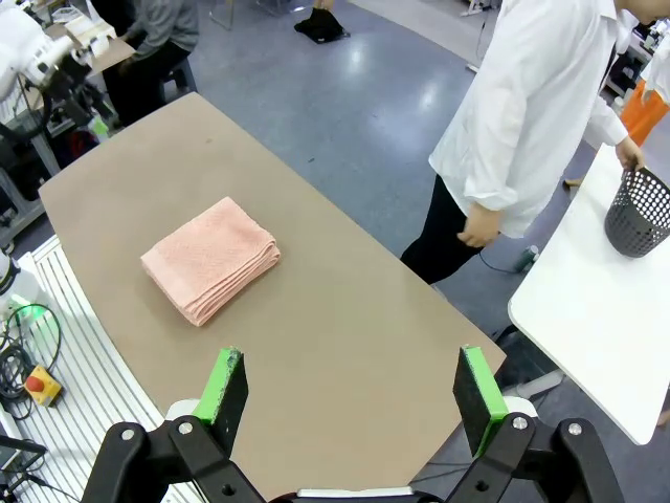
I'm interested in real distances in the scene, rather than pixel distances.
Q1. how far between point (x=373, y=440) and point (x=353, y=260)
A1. 0.39 metres

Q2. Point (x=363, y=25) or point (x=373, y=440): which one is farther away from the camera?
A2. point (x=363, y=25)

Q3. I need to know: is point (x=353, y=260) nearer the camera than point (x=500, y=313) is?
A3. yes

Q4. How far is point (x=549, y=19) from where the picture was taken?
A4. 0.51 metres

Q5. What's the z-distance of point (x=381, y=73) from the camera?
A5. 2.76 metres

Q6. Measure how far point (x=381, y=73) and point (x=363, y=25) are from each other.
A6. 0.92 metres

